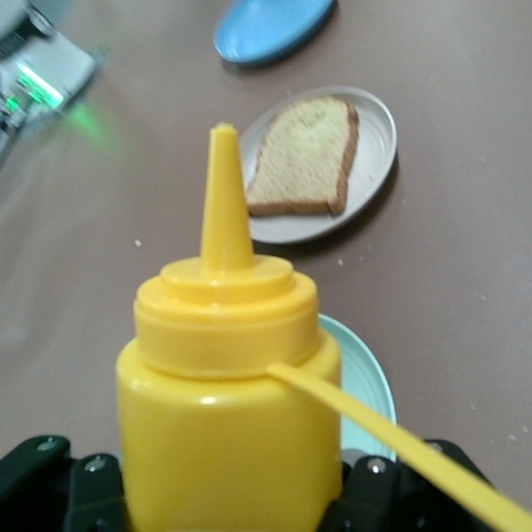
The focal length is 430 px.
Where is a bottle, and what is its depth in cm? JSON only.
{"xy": [224, 377], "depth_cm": 8.3}
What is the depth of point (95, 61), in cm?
92.1
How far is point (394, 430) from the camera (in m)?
0.07
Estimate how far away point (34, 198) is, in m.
0.74
